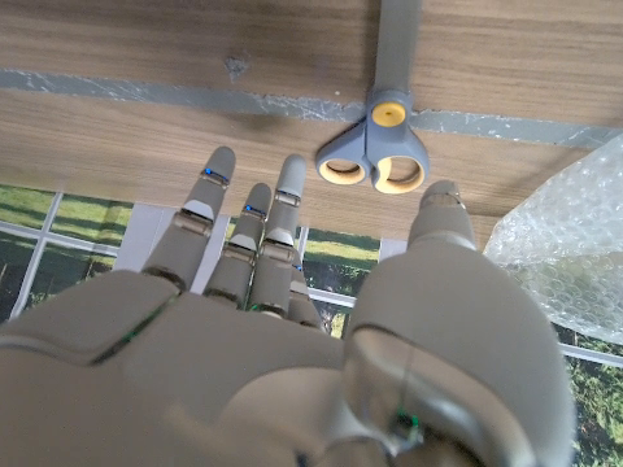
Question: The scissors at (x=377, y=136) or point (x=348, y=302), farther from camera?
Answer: point (x=348, y=302)

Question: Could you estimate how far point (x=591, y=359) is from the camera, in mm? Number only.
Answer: 362

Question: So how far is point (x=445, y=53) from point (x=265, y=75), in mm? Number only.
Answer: 88

